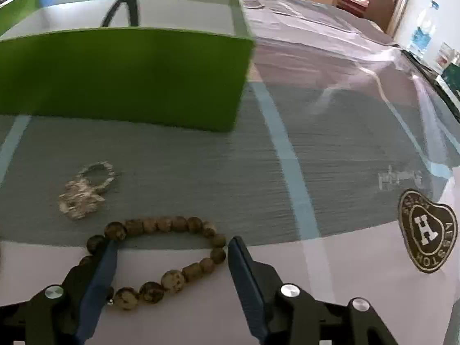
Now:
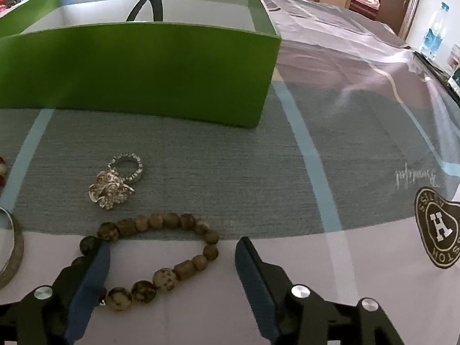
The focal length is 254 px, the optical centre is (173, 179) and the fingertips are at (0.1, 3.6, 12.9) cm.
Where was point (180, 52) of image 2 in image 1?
[154, 57]
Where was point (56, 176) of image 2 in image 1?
[30, 185]
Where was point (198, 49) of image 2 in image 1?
[172, 53]
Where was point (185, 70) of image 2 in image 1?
[156, 76]
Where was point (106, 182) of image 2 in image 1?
[77, 192]
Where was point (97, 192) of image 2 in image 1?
[67, 202]
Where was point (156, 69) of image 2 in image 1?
[128, 75]
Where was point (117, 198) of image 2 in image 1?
[88, 207]
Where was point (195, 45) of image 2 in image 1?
[170, 49]
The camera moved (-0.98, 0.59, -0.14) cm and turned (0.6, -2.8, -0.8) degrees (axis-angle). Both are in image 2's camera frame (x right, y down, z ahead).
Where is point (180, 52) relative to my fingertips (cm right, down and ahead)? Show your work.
Same point in image 1: (154, 57)
Lens distortion: too large to triangulate
Depth by eye ≈ 13.7 cm
Right of the camera ≈ 0.4 cm
Down from the camera ≈ -7.5 cm
Offset = (right, down, depth) − fingertips = (0.4, -7.5, 13.7) − (0.1, 3.6, 12.9) = (0.3, -11.1, 0.8) cm
Between the fingers? no
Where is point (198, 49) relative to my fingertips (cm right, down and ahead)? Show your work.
Same point in image 1: (172, 53)
Lens distortion: too large to triangulate
Depth by eye ≈ 13.3 cm
Right of the camera ≈ 1.4 cm
Down from the camera ≈ -7.5 cm
Offset = (right, down, depth) − fingertips = (1.4, -7.5, 13.3) − (0.1, 3.6, 12.9) = (1.3, -11.1, 0.4) cm
Between the fingers? no
